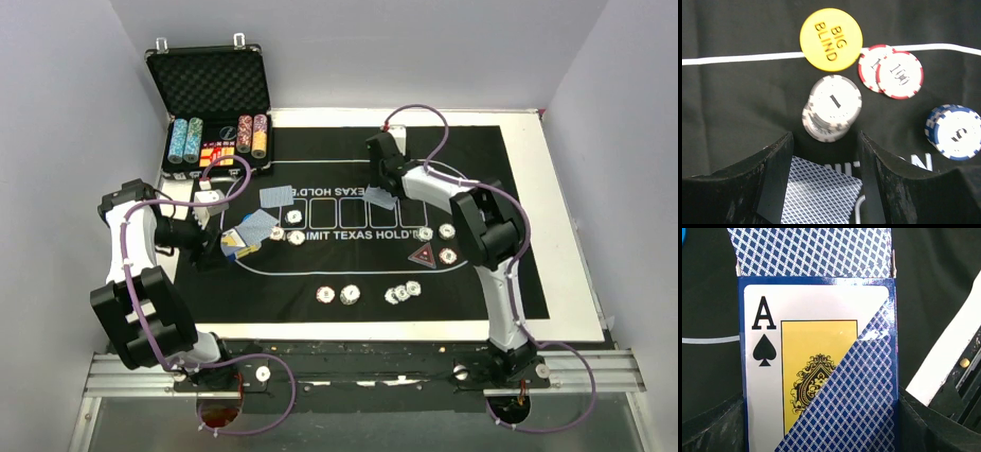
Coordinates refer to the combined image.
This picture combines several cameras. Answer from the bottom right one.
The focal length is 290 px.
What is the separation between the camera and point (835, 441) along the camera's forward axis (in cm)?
11.3

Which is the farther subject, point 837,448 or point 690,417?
point 690,417

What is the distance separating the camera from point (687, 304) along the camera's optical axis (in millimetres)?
239

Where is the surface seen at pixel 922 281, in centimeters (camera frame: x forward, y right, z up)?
(29.0, 9.3, 5.9)

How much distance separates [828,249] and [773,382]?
5.9 cm

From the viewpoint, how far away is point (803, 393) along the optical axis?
11.4cm

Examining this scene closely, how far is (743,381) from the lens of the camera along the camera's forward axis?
11.3cm

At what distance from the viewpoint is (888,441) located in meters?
0.114

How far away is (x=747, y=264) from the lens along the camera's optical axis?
0.117 m

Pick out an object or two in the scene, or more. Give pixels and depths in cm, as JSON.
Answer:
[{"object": "card box", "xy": [822, 360], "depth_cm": 11.5}]

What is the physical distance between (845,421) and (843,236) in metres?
0.077

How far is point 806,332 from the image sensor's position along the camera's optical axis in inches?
4.53

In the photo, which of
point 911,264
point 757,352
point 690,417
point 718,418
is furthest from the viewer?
point 911,264

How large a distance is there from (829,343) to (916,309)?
198 millimetres

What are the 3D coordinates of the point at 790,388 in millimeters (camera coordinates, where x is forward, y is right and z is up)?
(113, -16, -19)

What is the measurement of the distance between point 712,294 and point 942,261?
225 mm

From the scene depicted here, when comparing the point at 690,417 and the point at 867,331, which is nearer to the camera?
the point at 867,331

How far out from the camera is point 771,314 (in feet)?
0.375
